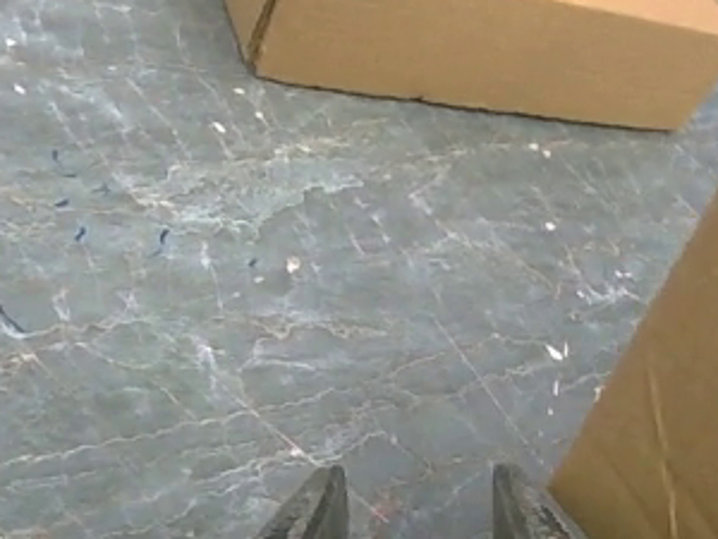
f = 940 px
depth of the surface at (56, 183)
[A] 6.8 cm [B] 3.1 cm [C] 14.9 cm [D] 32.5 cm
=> D
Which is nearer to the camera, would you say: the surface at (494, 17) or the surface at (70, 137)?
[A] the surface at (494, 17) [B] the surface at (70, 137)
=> B
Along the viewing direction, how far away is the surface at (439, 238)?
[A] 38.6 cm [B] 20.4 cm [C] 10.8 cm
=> A
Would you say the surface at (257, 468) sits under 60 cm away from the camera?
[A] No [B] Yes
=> B
